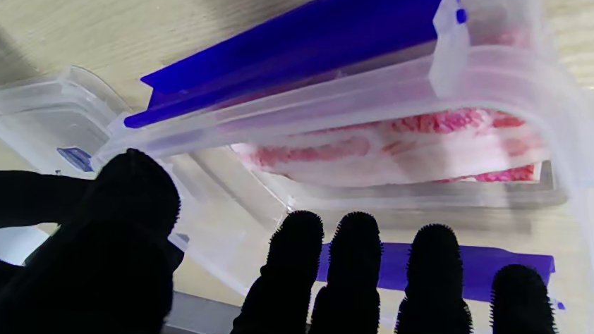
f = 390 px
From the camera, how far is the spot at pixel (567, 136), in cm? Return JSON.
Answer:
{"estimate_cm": 8.2}
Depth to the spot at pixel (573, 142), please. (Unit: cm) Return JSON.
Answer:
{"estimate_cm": 8.2}
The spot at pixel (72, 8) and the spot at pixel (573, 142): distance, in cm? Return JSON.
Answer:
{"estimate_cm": 22.1}
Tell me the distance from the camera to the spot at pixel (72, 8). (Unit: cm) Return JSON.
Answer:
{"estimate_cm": 19.7}
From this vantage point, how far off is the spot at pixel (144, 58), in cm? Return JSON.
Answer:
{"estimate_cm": 20.4}
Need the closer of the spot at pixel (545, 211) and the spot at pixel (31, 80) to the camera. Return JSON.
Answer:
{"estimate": "spot at pixel (545, 211)"}
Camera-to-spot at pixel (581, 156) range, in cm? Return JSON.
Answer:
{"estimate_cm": 8.3}
